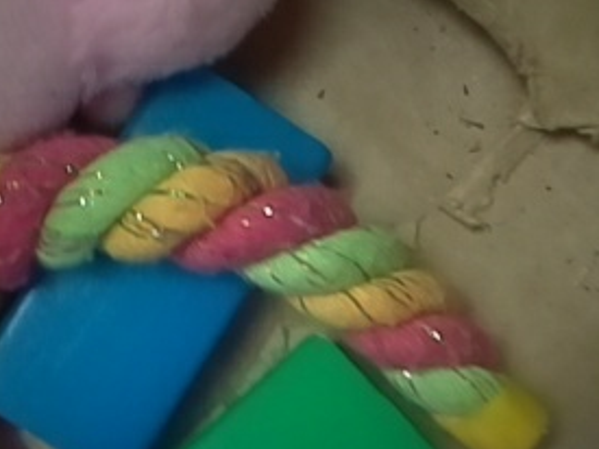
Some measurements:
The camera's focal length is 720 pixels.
- Between the point at (349, 1) and the blue block @ (109, 360), how far is it (inches)?
- 3.3 inches.
- Between the point at (247, 417) and the point at (382, 402), how far is it (inches)?
- 0.9 inches.
- Between the point at (192, 27) and the point at (192, 249), how far is it (inches)?
- 1.3 inches.
